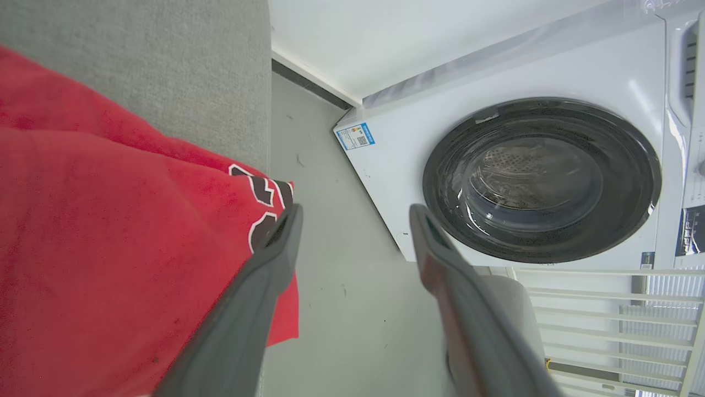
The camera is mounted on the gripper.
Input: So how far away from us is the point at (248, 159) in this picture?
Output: 20 cm.
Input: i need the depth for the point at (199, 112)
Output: 17 cm.
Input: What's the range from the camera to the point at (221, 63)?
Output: 19 cm.
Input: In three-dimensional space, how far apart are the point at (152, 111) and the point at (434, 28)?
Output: 57 cm.
